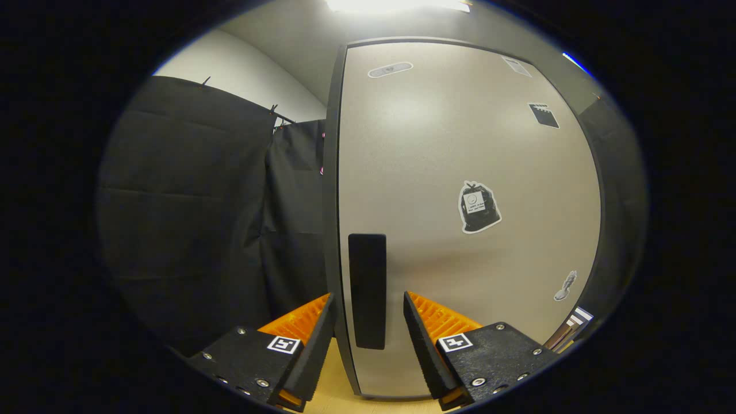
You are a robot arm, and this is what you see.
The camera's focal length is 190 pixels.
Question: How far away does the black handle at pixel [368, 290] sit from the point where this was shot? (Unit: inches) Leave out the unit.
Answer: 6.0

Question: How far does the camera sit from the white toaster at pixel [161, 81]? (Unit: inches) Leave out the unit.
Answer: Not in view

